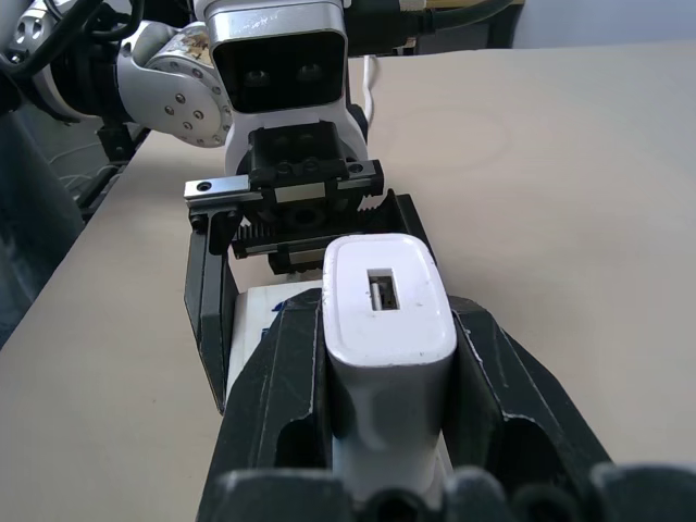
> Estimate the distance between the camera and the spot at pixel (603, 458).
Around 5.5 centimeters.
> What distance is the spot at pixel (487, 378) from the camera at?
Around 6.4 centimeters.
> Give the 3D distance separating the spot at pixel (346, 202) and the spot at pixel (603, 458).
Around 11.8 centimeters.
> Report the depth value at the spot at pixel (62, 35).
Around 21.5 centimeters.
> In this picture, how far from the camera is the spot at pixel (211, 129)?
Around 24.4 centimeters.
